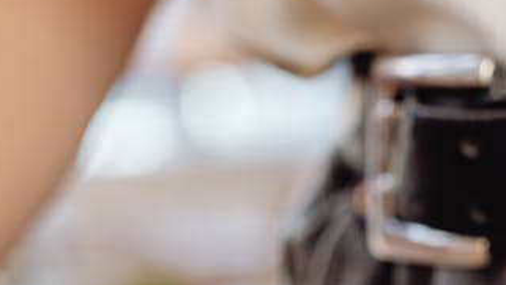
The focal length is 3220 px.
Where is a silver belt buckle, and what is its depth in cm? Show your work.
Pixel: (383, 158)
Opposite edges: (410, 263), (418, 52)
Span in pixels = √((418 - 410)² + (263 - 52)²) = 211 px
Physical span ≈ 5.8 cm
Distance from the camera = focal length × physical span / span in pixels = 3220 × 5.8 / 211 = 88.5 cm
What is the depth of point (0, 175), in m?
0.952
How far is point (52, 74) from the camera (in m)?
0.959
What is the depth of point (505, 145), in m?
0.832
